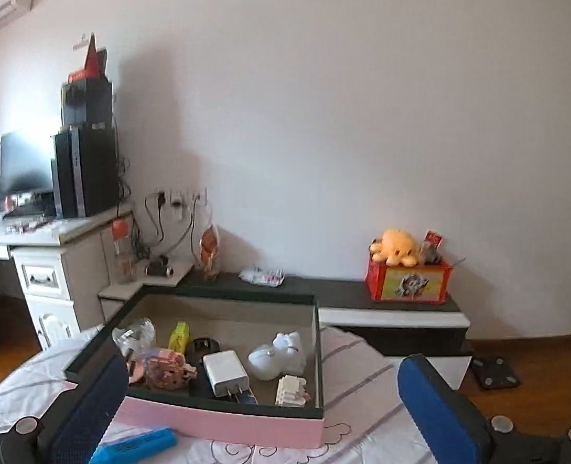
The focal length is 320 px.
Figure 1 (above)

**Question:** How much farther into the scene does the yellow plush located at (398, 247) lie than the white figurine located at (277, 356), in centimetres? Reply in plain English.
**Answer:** It's 83.3 centimetres farther away.

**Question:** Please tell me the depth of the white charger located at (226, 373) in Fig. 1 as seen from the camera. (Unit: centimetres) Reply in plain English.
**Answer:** Looks like 31.6 centimetres.

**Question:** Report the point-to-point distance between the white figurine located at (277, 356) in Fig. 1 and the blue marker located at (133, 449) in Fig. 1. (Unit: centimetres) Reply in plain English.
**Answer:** About 18.7 centimetres, straight-line.

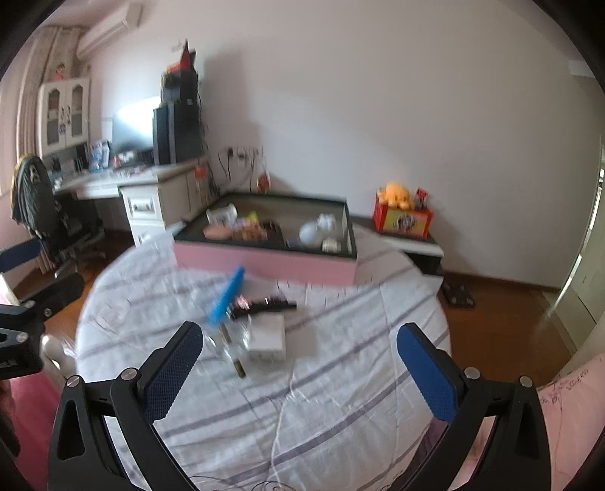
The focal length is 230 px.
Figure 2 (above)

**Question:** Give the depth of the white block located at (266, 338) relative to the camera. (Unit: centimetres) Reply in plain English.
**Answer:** 22.3 centimetres, roughly.

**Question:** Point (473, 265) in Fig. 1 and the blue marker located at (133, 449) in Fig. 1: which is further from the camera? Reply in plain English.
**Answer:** My answer is point (473, 265) in Fig. 1.

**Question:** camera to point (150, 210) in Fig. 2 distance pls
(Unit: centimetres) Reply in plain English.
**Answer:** About 100.1 centimetres from the camera.

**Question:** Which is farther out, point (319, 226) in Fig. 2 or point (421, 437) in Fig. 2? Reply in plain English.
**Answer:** Point (319, 226) in Fig. 2 is further away.

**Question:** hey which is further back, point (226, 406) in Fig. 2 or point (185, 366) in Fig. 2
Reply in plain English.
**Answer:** Point (226, 406) in Fig. 2, by depth.

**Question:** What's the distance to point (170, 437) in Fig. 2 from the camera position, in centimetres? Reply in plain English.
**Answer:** It's roughly 13.0 centimetres from the lens.

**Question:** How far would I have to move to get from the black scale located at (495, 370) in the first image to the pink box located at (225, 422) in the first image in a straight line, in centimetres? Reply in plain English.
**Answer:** Roughly 160.8 centimetres.

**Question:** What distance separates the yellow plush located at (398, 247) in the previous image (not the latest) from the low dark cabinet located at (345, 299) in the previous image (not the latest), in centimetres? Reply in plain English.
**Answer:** About 28.9 centimetres, straight-line.

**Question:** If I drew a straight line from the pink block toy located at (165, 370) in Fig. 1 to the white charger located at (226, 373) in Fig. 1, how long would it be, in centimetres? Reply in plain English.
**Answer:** Best guess: 7.0 centimetres.

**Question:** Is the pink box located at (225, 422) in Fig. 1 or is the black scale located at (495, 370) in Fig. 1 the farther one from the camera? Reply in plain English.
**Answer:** The black scale.

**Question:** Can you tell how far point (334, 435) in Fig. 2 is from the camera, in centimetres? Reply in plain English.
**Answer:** Looks like 15.1 centimetres.

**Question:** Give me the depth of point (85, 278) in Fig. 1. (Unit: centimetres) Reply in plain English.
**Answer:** Looks like 104.1 centimetres.

